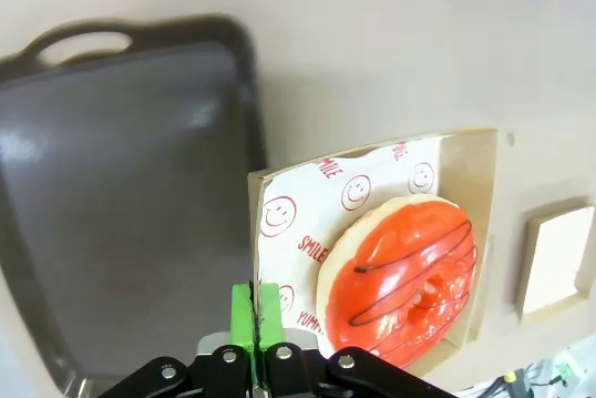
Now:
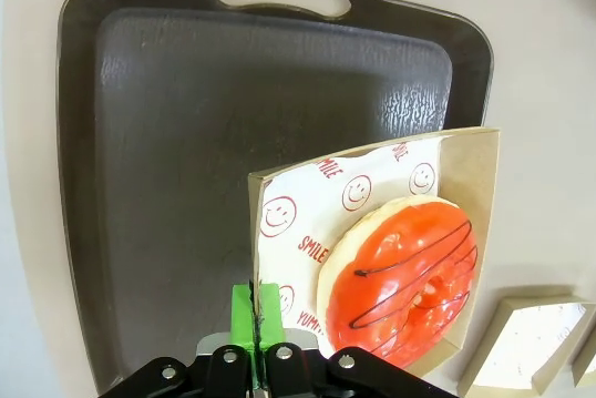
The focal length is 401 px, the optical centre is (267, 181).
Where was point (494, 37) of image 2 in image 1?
[272, 14]
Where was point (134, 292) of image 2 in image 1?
[56, 298]
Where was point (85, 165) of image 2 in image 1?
out of view
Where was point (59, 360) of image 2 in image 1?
[26, 372]
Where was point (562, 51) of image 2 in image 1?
[354, 2]
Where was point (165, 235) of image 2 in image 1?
[62, 246]
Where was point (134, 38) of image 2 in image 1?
[3, 106]
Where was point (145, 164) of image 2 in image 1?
[33, 195]
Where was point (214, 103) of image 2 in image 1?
[63, 138]
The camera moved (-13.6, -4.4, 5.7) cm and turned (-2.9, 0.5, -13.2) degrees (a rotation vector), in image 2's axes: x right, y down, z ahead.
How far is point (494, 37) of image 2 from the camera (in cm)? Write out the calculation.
Match in image 1: (272, 14)
Lens distortion: too large to triangulate
Depth ≈ 25.6 cm
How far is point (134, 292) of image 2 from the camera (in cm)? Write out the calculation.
Match in image 1: (56, 298)
Lens distortion: too large to triangulate
Depth ≈ 32.2 cm
